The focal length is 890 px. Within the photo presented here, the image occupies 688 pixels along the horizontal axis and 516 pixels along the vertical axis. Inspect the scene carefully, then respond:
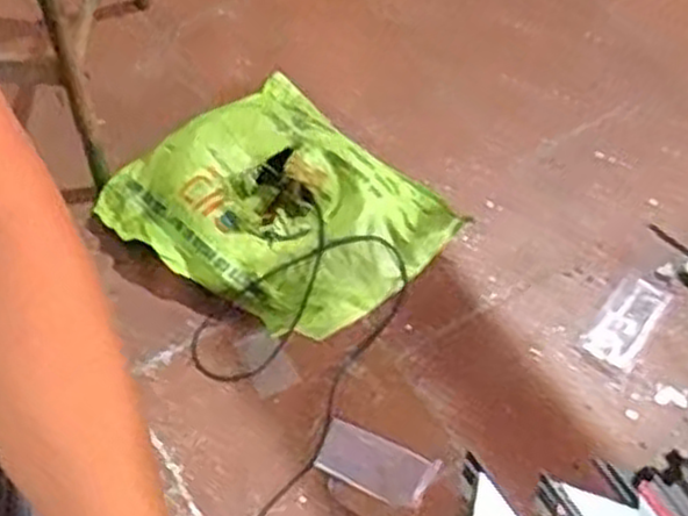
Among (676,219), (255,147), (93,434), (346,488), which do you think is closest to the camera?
(93,434)

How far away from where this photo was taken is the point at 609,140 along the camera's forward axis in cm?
173.0

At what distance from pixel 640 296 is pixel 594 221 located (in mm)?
159

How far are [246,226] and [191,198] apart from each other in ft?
0.323

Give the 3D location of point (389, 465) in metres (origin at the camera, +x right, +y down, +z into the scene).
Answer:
(0.071, 0.321, 1.365)

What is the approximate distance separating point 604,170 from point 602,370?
1.286 feet

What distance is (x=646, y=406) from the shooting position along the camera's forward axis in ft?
4.874

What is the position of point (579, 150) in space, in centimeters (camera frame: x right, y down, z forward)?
(42.2, -18.9, 172.5)

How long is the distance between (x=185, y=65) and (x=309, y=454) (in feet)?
2.639

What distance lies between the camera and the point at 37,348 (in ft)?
1.201

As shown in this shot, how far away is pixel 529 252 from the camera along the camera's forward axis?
1.592 metres

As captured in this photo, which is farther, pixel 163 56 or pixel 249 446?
pixel 163 56

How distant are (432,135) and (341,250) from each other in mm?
373

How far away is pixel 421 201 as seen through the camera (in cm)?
151.3

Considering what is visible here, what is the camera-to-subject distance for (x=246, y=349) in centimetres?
143.4

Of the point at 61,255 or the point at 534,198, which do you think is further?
the point at 534,198

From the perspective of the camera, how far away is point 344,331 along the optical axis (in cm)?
148.0

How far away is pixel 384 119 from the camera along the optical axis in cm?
169.1

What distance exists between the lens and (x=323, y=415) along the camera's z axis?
139.8 cm

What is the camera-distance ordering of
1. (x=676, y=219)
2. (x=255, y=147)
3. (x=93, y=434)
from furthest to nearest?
(x=676, y=219)
(x=255, y=147)
(x=93, y=434)

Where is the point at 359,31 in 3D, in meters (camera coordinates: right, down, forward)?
(0.024, -0.423, 1.770)

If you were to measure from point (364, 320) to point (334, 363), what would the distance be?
90 mm

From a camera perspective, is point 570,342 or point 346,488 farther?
point 570,342
